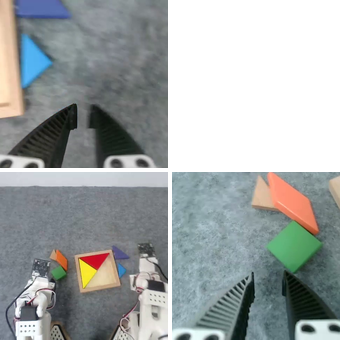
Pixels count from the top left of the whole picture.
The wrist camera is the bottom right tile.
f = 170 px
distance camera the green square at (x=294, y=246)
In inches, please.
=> It's about 5.5 in away.
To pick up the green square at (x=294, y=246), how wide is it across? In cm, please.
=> 3.4 cm, roughly.
